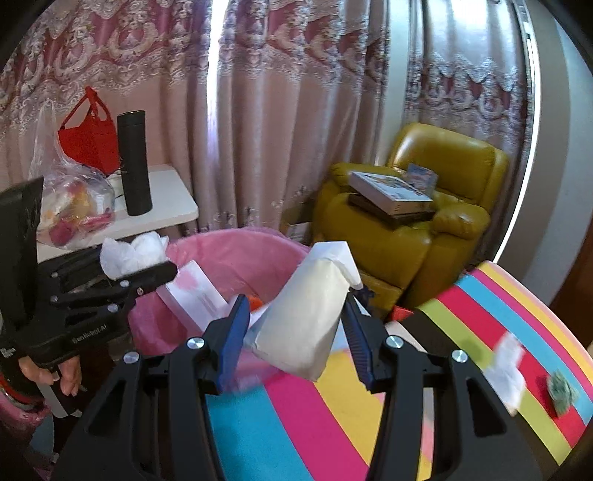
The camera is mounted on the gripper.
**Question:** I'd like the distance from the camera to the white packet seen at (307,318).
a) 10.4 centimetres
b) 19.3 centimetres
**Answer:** a)

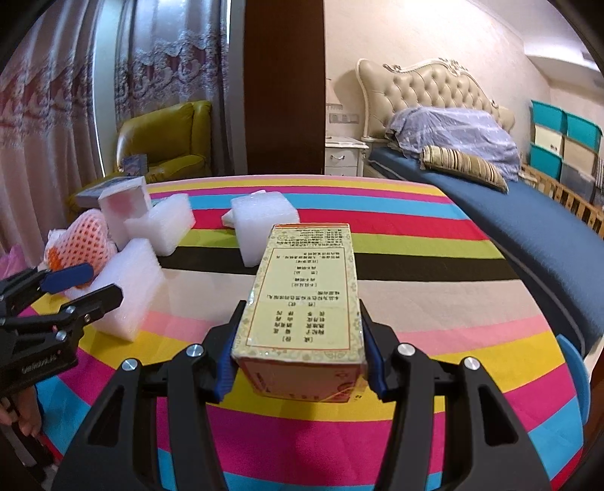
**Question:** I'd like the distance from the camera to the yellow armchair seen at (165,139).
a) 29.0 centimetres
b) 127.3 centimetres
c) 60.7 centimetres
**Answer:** b)

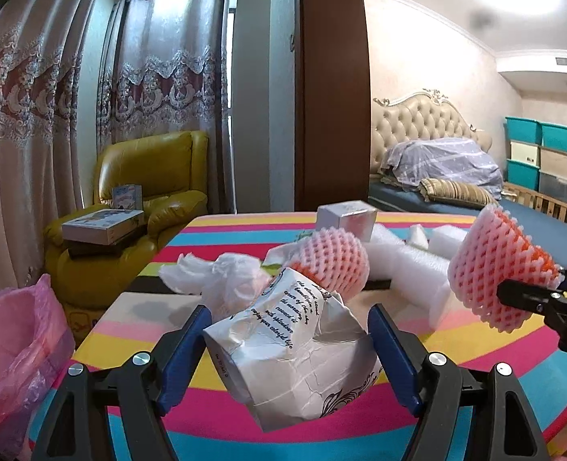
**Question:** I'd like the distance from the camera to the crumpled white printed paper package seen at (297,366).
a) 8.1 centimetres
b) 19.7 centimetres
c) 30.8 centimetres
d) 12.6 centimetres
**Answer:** a)

